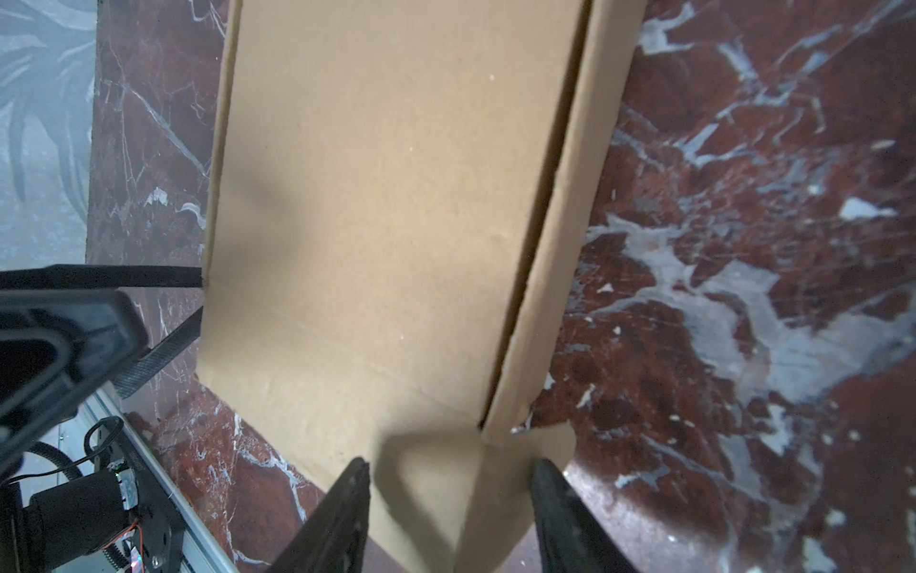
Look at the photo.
Prompt: What's the distance from the claw tips to the paper box seen at (396, 198)?
1) 14 centimeters 2) 4 centimeters 3) 8 centimeters 4) 2 centimeters
Response: 3

